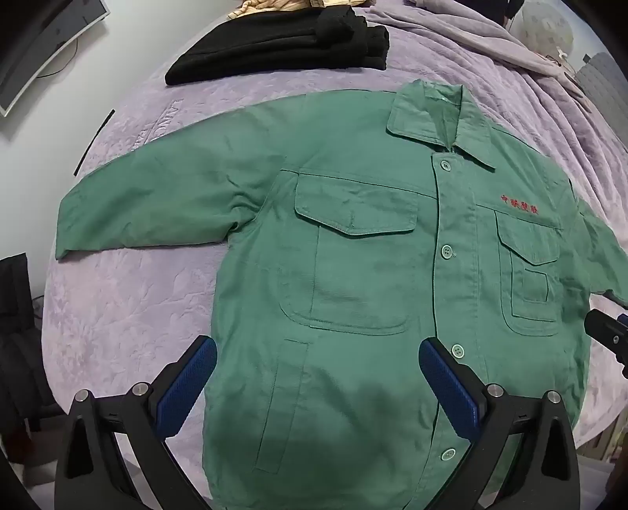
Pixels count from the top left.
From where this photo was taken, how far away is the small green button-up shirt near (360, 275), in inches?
~9.2 inches
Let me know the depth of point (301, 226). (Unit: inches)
~9.9 inches
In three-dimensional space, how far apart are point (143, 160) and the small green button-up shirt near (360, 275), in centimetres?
~36.0 centimetres
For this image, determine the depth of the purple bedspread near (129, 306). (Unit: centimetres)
~23.7 centimetres
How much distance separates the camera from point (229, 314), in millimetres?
~221 millimetres
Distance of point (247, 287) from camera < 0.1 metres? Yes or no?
no
